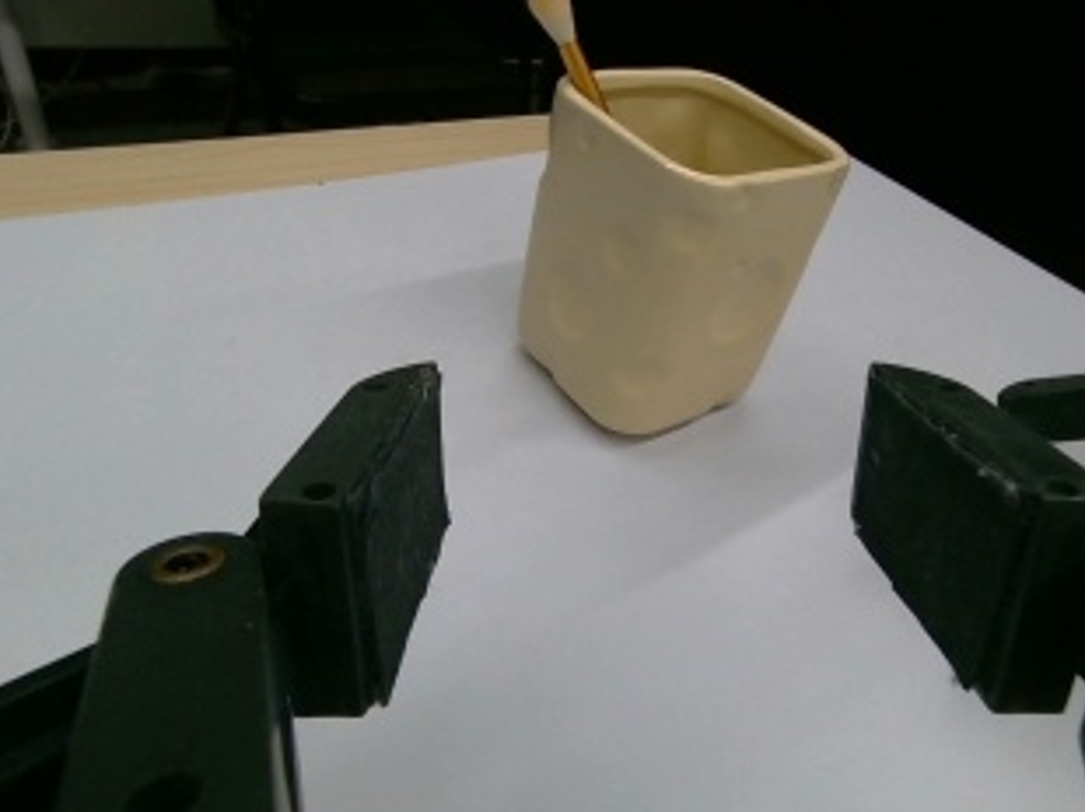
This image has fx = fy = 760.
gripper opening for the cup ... 98 mm.
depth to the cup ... 219 mm.
